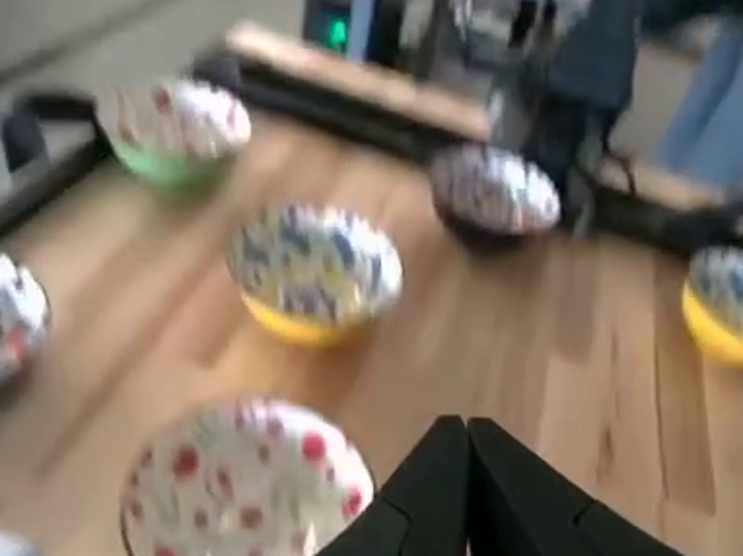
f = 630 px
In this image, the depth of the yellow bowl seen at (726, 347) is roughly 508 millimetres.
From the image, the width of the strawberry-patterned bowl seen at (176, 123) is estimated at 113 millimetres.
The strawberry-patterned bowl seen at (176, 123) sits 559 millimetres from the camera.
